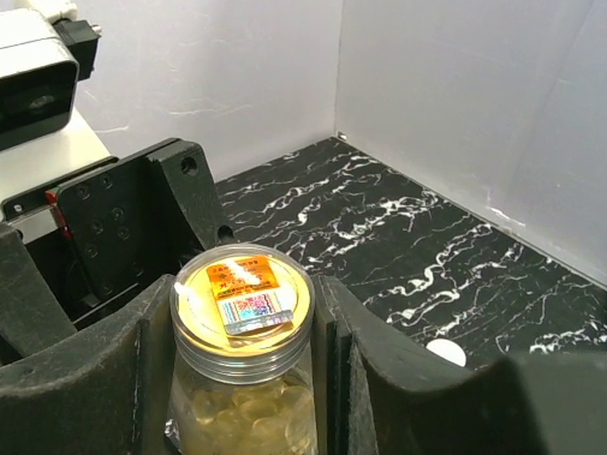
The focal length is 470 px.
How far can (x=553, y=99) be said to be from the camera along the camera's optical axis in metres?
0.677

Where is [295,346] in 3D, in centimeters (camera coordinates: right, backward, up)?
(-0.2, -12.3, -3.1)

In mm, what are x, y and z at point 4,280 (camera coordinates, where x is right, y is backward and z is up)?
(-95, -143, -17)

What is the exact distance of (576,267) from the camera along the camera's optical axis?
71.5cm

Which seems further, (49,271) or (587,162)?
(587,162)

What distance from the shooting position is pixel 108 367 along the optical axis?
0.249ft

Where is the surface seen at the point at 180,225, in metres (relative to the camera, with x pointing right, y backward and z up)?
(-0.051, -0.193, 0.001)

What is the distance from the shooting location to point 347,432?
0.306ft

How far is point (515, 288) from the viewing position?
0.675 meters

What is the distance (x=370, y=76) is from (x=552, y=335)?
550 mm

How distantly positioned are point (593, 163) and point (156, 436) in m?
0.718

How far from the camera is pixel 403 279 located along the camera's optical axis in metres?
0.680

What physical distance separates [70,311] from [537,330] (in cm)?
59.1

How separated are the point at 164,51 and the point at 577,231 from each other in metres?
0.672

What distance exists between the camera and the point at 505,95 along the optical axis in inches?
28.66

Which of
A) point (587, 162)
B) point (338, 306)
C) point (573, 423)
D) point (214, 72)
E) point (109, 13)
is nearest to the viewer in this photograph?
point (573, 423)

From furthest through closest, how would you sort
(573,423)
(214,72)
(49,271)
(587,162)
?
1. (214,72)
2. (587,162)
3. (49,271)
4. (573,423)

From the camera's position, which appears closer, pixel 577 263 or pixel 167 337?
pixel 167 337

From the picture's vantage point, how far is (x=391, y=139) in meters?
0.928

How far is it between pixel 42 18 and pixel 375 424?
0.156 m

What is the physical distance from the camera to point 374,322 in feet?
0.334

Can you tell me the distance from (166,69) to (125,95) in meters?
0.076

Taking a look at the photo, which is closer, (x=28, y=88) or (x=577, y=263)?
(x=28, y=88)
